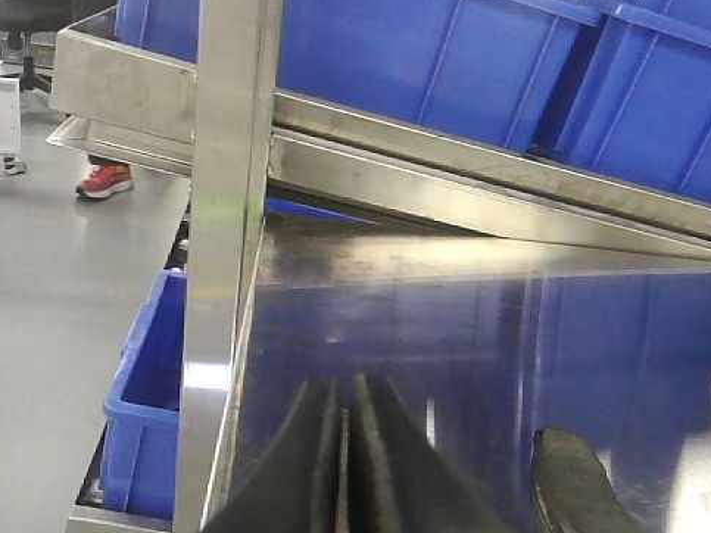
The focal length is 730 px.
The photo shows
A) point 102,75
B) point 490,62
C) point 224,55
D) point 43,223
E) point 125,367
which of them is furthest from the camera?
point 43,223

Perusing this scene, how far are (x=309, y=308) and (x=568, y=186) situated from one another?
32.7cm

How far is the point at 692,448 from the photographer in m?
0.435

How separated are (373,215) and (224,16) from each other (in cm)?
23.6

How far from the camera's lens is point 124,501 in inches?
41.24

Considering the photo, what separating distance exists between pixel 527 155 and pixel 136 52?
39.5 centimetres

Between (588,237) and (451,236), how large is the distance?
0.457 ft

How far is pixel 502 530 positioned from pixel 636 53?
27.95 inches

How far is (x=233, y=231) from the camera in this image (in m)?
0.621

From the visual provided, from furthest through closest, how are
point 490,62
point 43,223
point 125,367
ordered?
point 43,223 > point 125,367 > point 490,62

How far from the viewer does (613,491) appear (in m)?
0.368

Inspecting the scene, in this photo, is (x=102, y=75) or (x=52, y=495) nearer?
(x=102, y=75)

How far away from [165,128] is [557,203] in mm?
380

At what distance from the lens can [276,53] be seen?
580mm

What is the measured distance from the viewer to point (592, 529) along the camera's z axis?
32.9cm

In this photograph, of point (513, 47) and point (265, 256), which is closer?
point (265, 256)

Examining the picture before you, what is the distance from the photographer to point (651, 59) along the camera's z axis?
700 millimetres

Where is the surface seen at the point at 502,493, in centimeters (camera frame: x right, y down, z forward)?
(7.2, 11.2, 36.3)

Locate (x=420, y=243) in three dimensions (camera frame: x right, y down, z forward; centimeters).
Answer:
(5.9, -2.1, 66.1)

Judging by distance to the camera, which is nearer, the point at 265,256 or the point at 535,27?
the point at 265,256

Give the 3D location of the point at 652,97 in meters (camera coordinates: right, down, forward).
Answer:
(0.293, -0.167, 0.721)

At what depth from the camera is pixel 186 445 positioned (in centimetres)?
68.6

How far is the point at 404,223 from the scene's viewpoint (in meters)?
0.696
